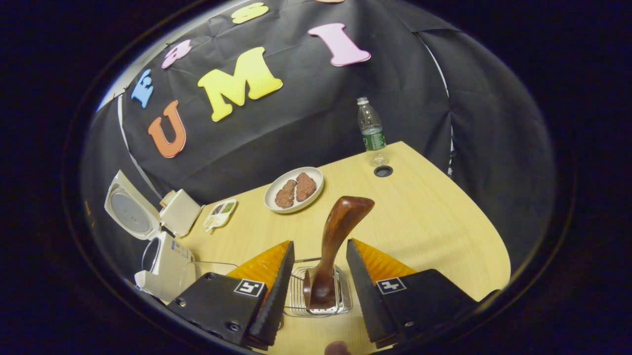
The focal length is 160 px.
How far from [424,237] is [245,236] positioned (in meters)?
0.413

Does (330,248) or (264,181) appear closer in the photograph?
(330,248)

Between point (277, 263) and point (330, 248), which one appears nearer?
point (277, 263)

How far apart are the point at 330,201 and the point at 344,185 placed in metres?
0.068

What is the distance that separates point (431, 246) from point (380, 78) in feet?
2.105

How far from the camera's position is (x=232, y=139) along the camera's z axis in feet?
1.916

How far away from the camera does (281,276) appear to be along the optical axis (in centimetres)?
8.3

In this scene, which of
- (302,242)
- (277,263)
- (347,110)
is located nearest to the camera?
(277,263)

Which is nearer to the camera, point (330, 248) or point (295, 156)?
point (330, 248)

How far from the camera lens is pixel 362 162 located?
459 millimetres

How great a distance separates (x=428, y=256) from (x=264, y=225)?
1.235 ft

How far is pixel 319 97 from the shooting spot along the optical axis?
513 mm

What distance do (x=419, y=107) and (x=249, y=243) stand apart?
83.7 centimetres

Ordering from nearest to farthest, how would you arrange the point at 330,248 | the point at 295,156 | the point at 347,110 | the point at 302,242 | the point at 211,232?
the point at 330,248 → the point at 302,242 → the point at 211,232 → the point at 347,110 → the point at 295,156

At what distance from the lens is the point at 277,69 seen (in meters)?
0.457

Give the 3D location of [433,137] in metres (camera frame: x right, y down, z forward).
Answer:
(0.551, -0.233, 0.578)

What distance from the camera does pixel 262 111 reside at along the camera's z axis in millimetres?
537

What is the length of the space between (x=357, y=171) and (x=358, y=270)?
1.187 feet

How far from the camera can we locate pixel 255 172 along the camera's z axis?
658 mm

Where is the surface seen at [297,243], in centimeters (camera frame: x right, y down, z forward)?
(-3.9, 14.6, 30.2)

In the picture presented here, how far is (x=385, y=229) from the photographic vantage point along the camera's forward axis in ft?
0.828

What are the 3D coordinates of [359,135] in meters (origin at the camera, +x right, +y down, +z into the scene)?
(0.168, -0.206, 0.591)

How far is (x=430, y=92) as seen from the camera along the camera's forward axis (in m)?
0.462
